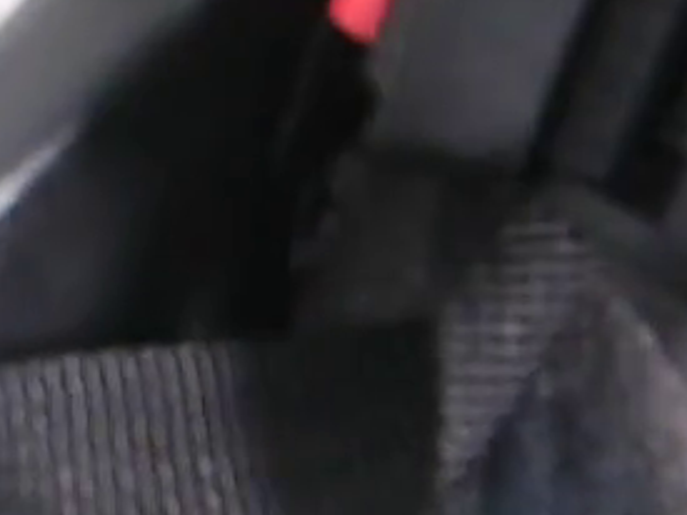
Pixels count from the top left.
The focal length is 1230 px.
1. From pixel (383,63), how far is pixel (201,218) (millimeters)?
roughly 24 mm
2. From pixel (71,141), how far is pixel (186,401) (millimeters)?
roughly 18 mm
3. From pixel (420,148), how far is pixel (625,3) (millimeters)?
roughly 13 mm
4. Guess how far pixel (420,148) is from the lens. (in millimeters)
roughly 71 mm
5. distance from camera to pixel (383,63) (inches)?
roughly 2.7 in
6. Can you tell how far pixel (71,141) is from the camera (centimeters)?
roughly 7.8 cm
